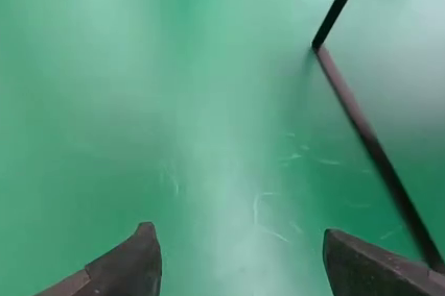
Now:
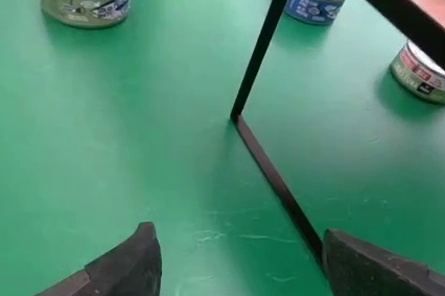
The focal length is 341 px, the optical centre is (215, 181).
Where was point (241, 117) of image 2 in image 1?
[324, 46]
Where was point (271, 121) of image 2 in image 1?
[354, 55]
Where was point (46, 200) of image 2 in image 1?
[134, 106]
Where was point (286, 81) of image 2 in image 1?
[374, 16]
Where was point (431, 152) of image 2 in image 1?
out of view
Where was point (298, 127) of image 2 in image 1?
[382, 64]
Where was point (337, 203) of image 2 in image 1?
[418, 144]
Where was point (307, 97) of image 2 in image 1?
[395, 34]
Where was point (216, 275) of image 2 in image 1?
[291, 194]
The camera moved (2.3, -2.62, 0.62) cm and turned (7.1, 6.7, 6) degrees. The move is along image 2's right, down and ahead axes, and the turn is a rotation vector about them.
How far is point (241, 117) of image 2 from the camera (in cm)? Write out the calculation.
Match in image 1: (324, 46)
Lens distortion: small
Without the rotation = (324, 46) rotated by (-7.1, -6.7, -6) degrees = (267, 88)
Shift in y = 88 - 117 = -29 px
Pixels from centre = 88 - 181 = -93 px
Depth = (focal length · move down - pixels from centre · move ahead) / shift = (341 · (-2.62) - (-93) · 0.62) / (-29) = (-893.42 - (-57.66)) / (-29) = -835.76 / (-29) = 28.8 cm
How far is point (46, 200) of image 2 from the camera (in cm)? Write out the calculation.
Match in image 1: (134, 106)
Lens distortion: small
Without the rotation = (134, 106) rotated by (-7.1, -6.7, -6) degrees = (87, 158)
Shift in y = 158 - 200 = -42 px
Pixels from centre = 158 - 181 = -23 px
Depth = (focal length · move down - pixels from centre · move ahead) / shift = (341 · (-2.62) - (-23) · 0.62) / (-42) = (-893.42 - (-14.26)) / (-42) = -879.16 / (-42) = 20.9 cm
